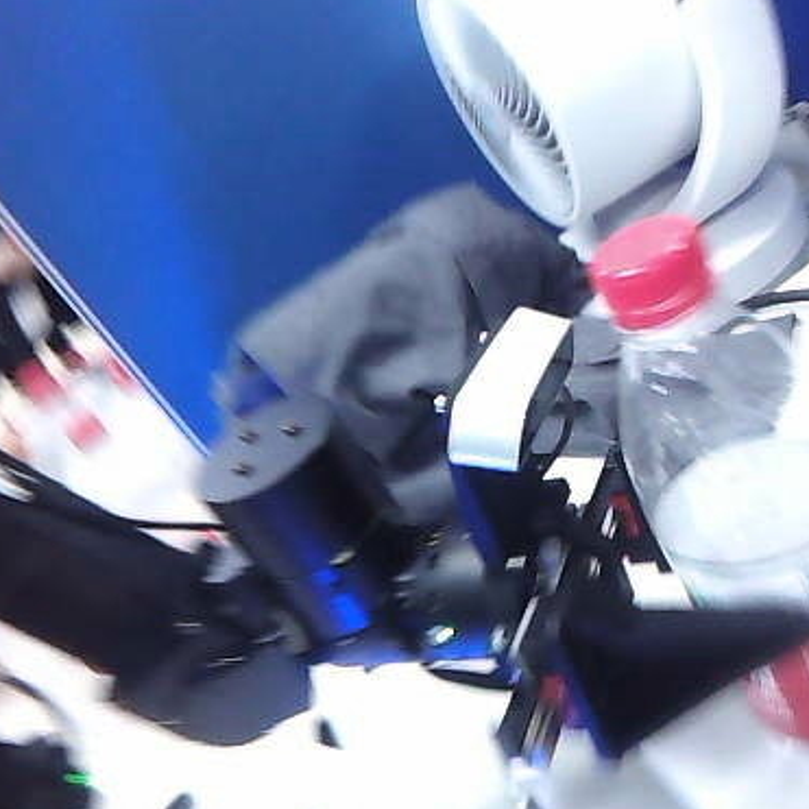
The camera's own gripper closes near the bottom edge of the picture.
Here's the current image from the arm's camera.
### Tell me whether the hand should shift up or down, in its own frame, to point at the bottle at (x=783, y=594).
Down.

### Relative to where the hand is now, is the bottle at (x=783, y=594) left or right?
Right.

